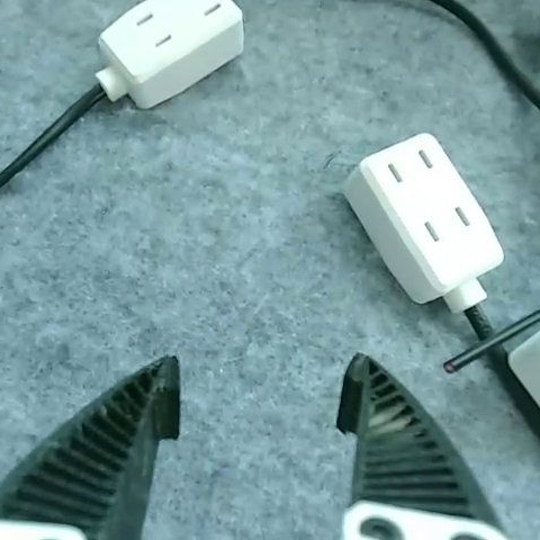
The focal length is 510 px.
length of the blocky socket (centimeters) = 5.8
width of the blocky socket in scene (centimeters) = 3.4
sensor-to-blocky socket distance (centimeters) = 16.1
